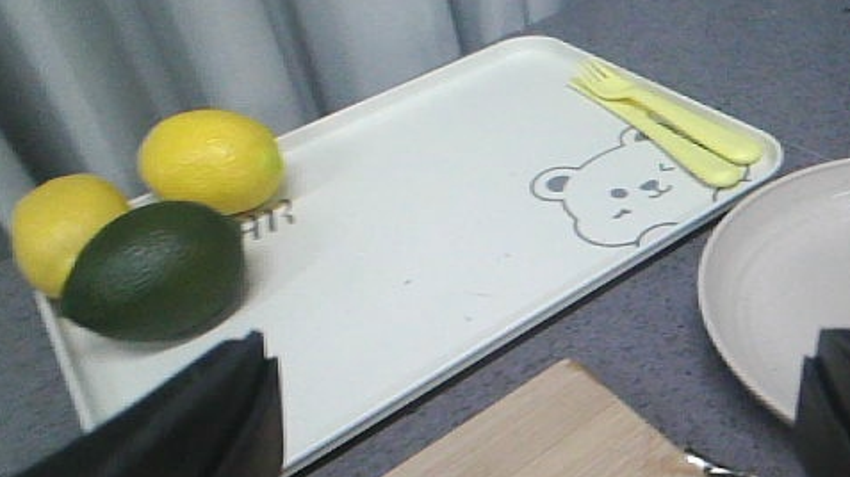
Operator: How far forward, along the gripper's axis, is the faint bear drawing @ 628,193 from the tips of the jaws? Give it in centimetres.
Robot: Roughly 36 centimetres.
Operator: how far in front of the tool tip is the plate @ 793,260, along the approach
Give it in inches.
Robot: Roughly 11 inches.
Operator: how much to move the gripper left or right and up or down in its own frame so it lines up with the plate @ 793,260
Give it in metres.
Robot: Right 0.13 metres, down 0.11 metres.
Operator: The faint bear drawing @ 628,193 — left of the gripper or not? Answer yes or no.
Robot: No.
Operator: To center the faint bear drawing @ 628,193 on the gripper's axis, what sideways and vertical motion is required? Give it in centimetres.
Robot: Right 6 centimetres, down 10 centimetres.
